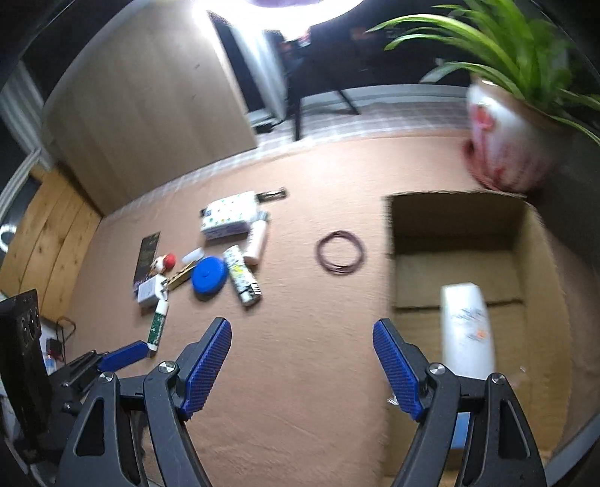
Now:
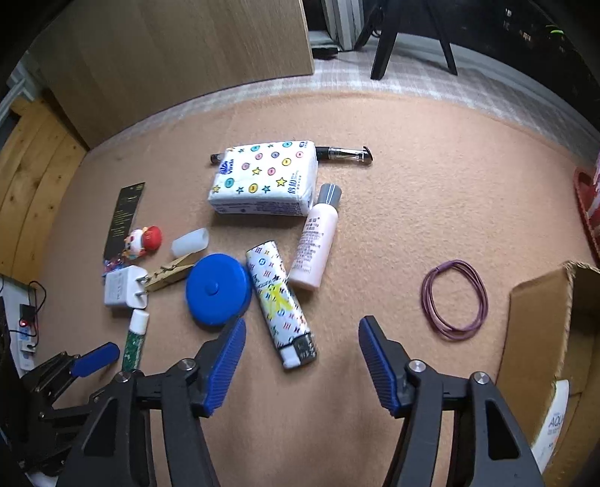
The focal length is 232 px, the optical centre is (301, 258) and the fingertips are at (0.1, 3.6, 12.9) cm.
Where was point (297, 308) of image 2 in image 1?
[248, 272]
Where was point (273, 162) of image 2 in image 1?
[232, 205]
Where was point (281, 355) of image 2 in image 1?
[241, 297]
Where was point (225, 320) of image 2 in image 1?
[212, 288]
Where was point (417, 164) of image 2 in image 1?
[316, 187]
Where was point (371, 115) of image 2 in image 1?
[290, 166]
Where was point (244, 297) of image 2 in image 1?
[222, 273]
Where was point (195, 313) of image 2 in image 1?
[197, 288]
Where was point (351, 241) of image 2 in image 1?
[276, 237]
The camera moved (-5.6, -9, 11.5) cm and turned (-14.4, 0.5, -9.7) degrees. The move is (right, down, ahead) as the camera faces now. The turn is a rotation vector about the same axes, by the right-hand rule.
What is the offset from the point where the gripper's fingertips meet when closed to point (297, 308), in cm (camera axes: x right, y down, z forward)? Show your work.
In image 1: (248, 272)
Lens distortion: small
Corrected for the turn = (248, 272) rotated by (14.4, -0.5, 9.7) degrees = (248, 204)
Disparity in y = 204 - 308 = -104 px
Pixels from centre = 204 - 258 = -54 px
Depth = (focal length * move down - pixels from centre * move ahead) / disparity = (232 * (-9) - (-54) * 11.5) / (-104) = (-2088 - (-621)) / (-104) = -1467 / (-104) = 14.1 cm
Right of the camera = (x - centre x) * depth / focal length = (297 - 301) * 14.1 / 232 = -0.2 cm
Down from the camera = (y - centre y) * depth / focal length = (308 - 258) * 14.1 / 232 = 3.0 cm
From the fingertips = (right, down, depth) - fingertips = (-0.2, 3.0, 14.1) - (0.1, 3.6, 12.9) = (-0.3, -0.6, 1.2) cm
Would the fingertips close on that exact spot? maybe
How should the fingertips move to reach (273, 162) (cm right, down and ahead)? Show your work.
In image 1: (232, 205)
Lens distortion: small
Corrected for the turn = (232, 205) rotated by (14.4, -0.5, 9.7) degrees = (239, 126)
Disparity in y = 126 - 162 = -36 px
Pixels from centre = 126 - 258 = -132 px
Depth = (focal length * move down - pixels from centre * move ahead) / disparity = (232 * (-9) - (-132) * 11.5) / (-36) = (-2088 - (-1518)) / (-36) = -570 / (-36) = 15.8 cm
Right of the camera: about -2.0 cm
Down from the camera: about -7.1 cm
From the fingertips = (right, down, depth) - fingertips = (-2.0, -7.1, 15.8) - (0.1, 3.6, 12.9) = (-2.1, -10.7, 2.9) cm
Would the fingertips close on that exact spot? no
